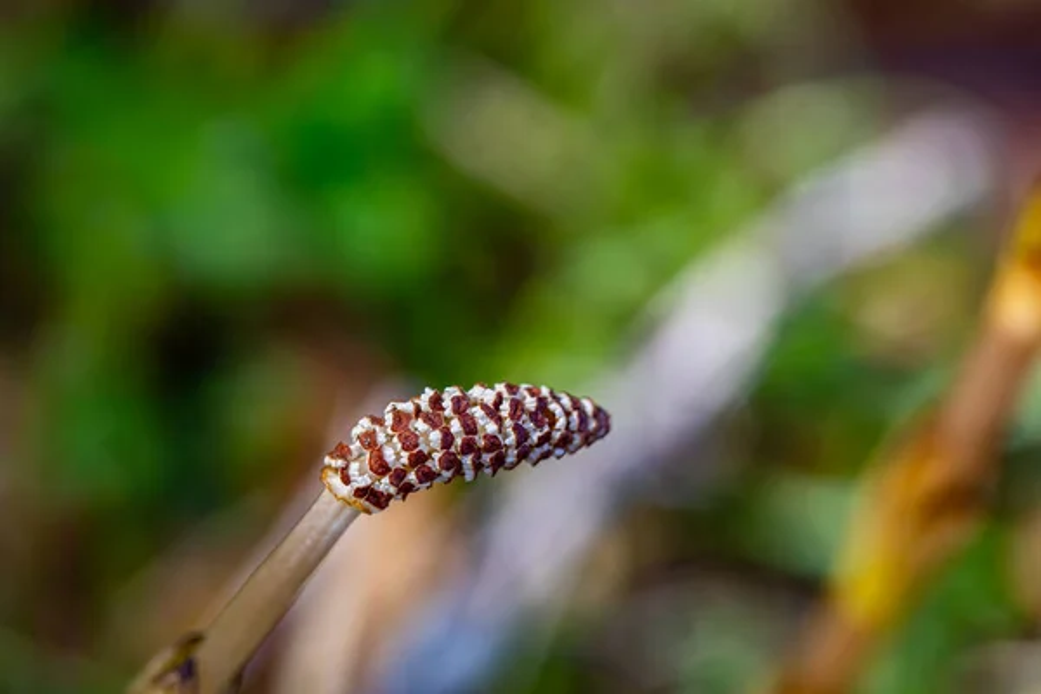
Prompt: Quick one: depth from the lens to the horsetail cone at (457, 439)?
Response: around 16.7 cm

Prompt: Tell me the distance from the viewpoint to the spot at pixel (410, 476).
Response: around 16.7 cm

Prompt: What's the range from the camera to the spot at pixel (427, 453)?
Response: around 16.7 cm

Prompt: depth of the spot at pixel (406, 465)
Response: around 16.7 cm

